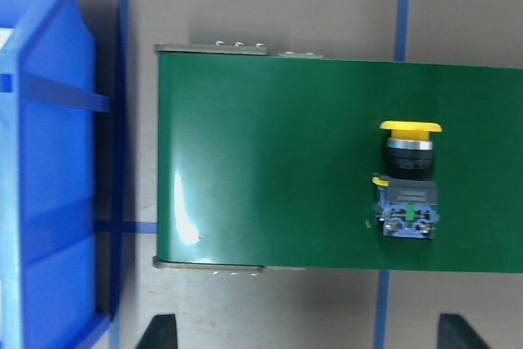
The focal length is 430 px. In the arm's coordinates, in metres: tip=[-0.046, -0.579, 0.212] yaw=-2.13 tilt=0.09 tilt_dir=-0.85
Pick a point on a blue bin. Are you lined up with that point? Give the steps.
Blue bin: pixel (51, 323)
Where the gripper would land: (292, 243)
Error right in the picture ≈ -0.170 m
Error up in the picture ≈ -0.049 m
Picture right, in the arm's axes = (cos(yaw), sin(yaw)) = (cos(-2.13), sin(-2.13)) = (-0.531, -0.848)
Picture up, in the arm's axes = (-sin(yaw), cos(yaw)) = (0.848, -0.531)
Move = error right · picture right + error up · picture up = -0.170 · (-0.531, -0.848) + (-0.049) · (0.848, -0.531) = (0.049, 0.170) m
Target = tip + move = (-0.046, -0.579) + (0.049, 0.170) = (0.003, -0.409) m
Length of the move = √(0.049² + 0.170²) = 0.177 m
Lined up (within 0.02 m)? 0.177 ≥ 0.02, so no
